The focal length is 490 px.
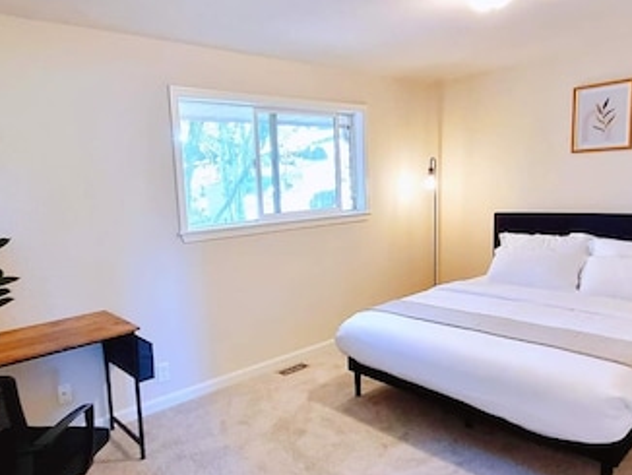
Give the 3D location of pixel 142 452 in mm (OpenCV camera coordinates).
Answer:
(-927, 1138, 2502)

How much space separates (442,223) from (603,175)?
1.44 m

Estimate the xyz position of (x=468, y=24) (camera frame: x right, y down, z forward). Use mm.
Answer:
(894, -1278, 3054)

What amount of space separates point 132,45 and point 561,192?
3382mm

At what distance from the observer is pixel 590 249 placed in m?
3.68

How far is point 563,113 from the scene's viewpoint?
4.04 meters

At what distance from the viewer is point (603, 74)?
3.82 meters

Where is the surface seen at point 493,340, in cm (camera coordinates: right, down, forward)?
(88, 52, 254)

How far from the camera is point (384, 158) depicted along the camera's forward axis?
4387 millimetres

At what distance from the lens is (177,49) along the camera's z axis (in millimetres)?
3024

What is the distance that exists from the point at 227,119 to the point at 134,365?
1.79 meters

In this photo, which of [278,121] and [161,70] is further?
[278,121]

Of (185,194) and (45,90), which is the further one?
(185,194)

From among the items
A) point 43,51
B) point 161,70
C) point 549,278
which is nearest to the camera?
point 43,51

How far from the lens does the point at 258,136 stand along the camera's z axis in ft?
11.6

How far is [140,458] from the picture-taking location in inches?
98.2

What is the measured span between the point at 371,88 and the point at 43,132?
2664 millimetres

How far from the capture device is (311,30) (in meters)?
2.95

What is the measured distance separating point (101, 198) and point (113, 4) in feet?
3.37

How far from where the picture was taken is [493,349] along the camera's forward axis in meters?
2.43

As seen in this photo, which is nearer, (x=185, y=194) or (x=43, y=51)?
(x=43, y=51)

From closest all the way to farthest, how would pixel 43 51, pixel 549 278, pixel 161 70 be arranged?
pixel 43 51, pixel 161 70, pixel 549 278

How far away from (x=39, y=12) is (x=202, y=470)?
8.01 ft
